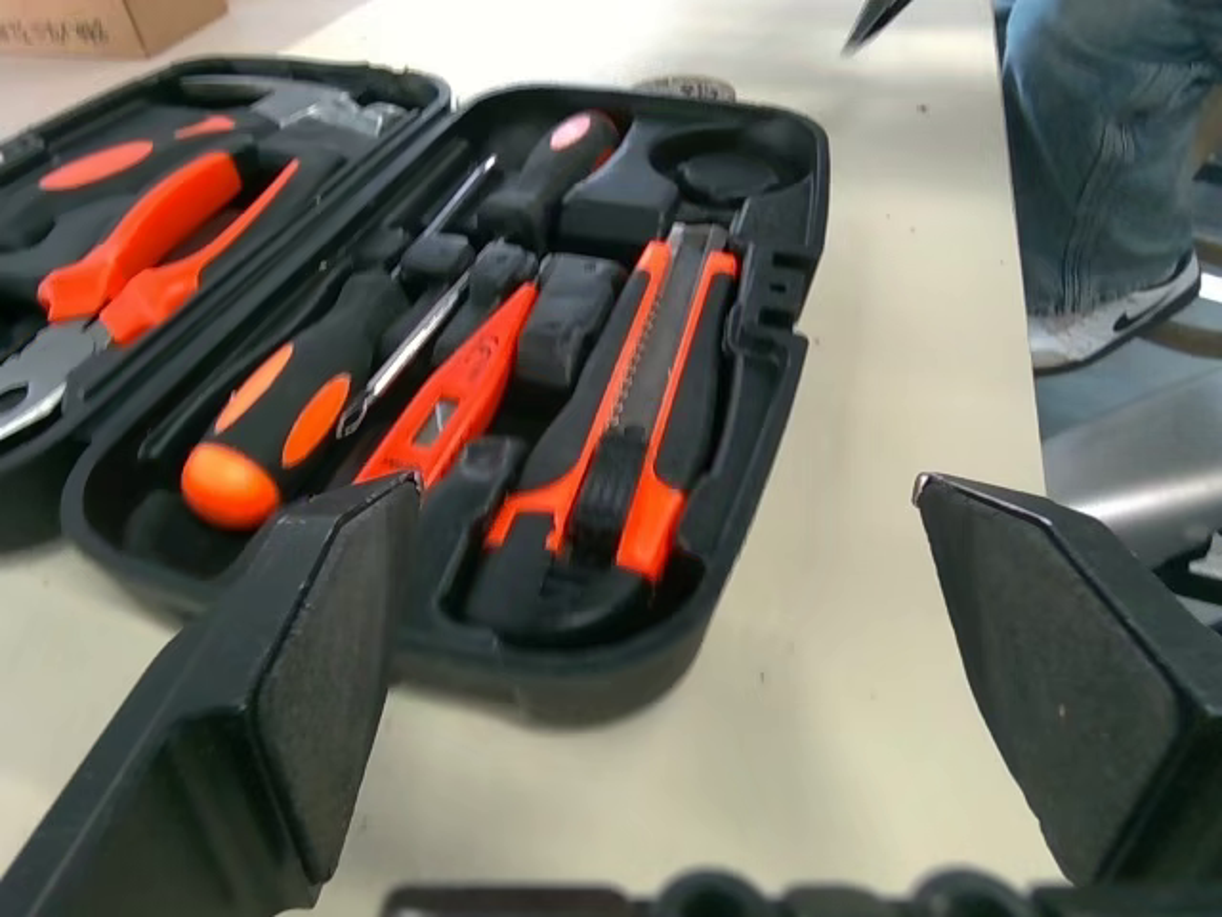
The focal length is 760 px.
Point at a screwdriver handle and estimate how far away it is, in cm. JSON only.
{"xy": [252, 459], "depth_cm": 17.0}
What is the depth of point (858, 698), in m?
0.147
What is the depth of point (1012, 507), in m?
0.082
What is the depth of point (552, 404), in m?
0.198
